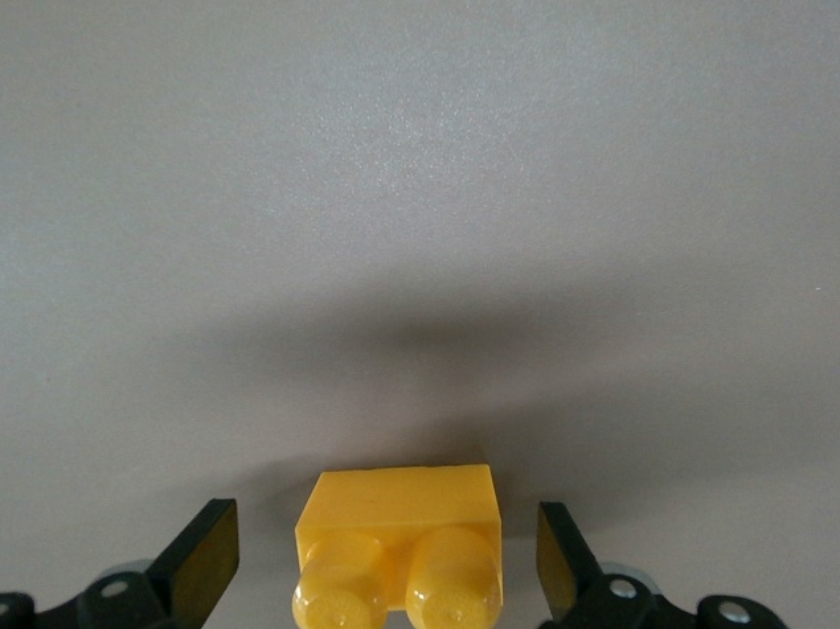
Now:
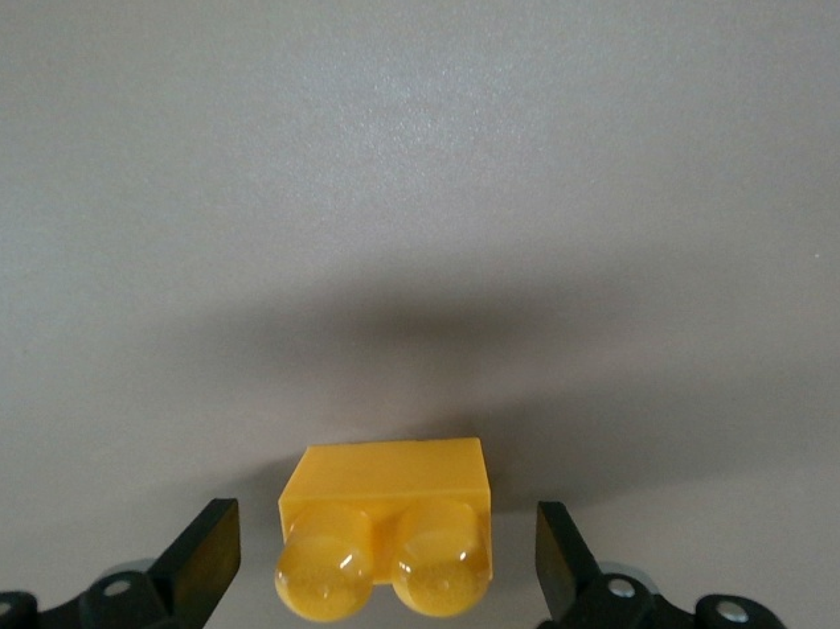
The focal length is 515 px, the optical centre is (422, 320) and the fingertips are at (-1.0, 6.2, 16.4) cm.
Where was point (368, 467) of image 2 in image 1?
[381, 493]
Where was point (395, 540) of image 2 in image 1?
[408, 566]
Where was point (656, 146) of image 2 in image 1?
[657, 155]
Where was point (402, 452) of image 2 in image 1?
[414, 479]
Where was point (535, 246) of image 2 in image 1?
[538, 258]
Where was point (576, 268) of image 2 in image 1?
[579, 279]
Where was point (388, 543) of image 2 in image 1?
[401, 569]
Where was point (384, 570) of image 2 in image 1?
[397, 596]
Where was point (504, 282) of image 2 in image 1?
[509, 296]
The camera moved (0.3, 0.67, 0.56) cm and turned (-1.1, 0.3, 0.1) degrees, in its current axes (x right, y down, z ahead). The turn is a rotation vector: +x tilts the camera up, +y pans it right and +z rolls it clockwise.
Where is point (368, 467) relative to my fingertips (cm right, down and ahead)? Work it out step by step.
In image 1: (381, 493)
Lens distortion: small
Without the rotation = (381, 493) rotated by (1.1, -0.3, -0.1) degrees = (379, 482)
Shift in y = 482 - 467 = 15 px
Pixels from centre = 482 - 320 = 162 px
Depth = (focal length * move down - pixels from centre * move ahead) / shift = (515 * 0.67 - 162 * 0.56) / 15 = (345.05 - 90.72) / 15 = 254.33 / 15 = 17.0 cm
Right of the camera = (x - centre x) * depth / focal length = (368 - 422) * 17.0 / 515 = -1.8 cm
Down from the camera = (y - centre y) * depth / focal length = (467 - 320) * 17.0 / 515 = 4.9 cm
Offset = (right, down, depth) - fingertips = (-1.8, 4.9, 17.0) - (-1.0, 6.2, 16.4) = (-0.8, -1.3, 0.6) cm
Is that point where the fingertips would close? maybe
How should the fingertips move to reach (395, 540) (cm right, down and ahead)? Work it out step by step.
In image 1: (408, 566)
Lens distortion: small
Without the rotation = (408, 566) rotated by (1.1, -0.3, -0.1) degrees = (406, 554)
Shift in y = 554 - 540 = 14 px
Pixels from centre = 554 - 320 = 234 px
Depth = (focal length * move down - pixels from centre * move ahead) / shift = (515 * 0.67 - 234 * 0.56) / 14 = (345.05 - 131.04) / 14 = 214.01 / 14 = 15.3 cm
Right of the camera = (x - centre x) * depth / focal length = (395 - 422) * 15.3 / 515 = -0.8 cm
Down from the camera = (y - centre y) * depth / focal length = (540 - 320) * 15.3 / 515 = 6.5 cm
Offset = (right, down, depth) - fingertips = (-0.8, 6.5, 15.3) - (-1.0, 6.2, 16.4) = (0.2, 0.3, -1.1) cm
Is that point where the fingertips would close? yes
